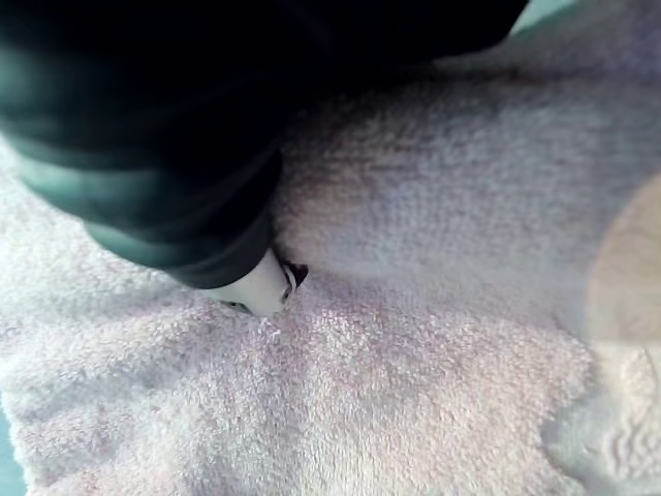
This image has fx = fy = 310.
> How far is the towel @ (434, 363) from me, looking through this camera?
11.1 centimeters
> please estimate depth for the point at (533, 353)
12.3 centimeters
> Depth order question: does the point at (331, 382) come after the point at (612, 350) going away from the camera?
No
